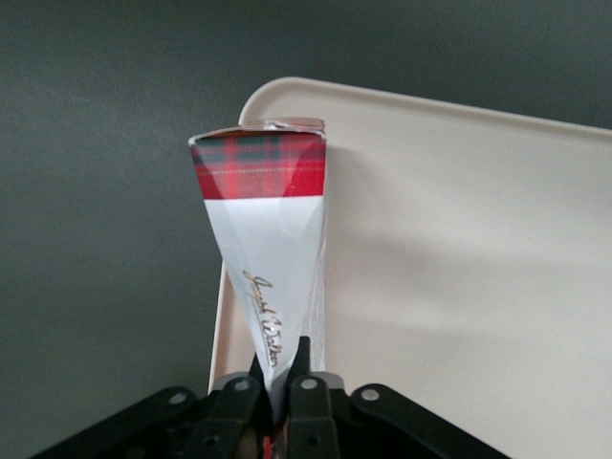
> How far are point (448, 287) and point (580, 338) from each other (metres)? Digits only.
0.108
> Find the red cookie box and give the pixel.
(265, 249)
> What's the length of the vector from point (93, 68) to point (123, 280) (metres)? Digits only.
0.135
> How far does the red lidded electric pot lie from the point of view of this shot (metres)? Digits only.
no red lidded electric pot in this image
